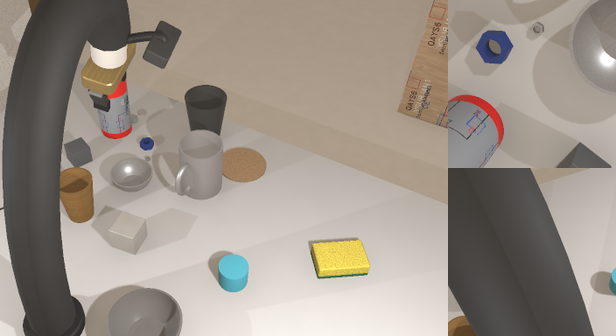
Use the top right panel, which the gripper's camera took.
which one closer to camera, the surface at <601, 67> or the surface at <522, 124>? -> surface at <601, 67>
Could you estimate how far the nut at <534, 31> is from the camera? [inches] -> 13.6
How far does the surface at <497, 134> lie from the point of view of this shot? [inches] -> 15.0
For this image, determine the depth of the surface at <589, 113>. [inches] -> 14.3
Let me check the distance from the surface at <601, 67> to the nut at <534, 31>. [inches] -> 2.6
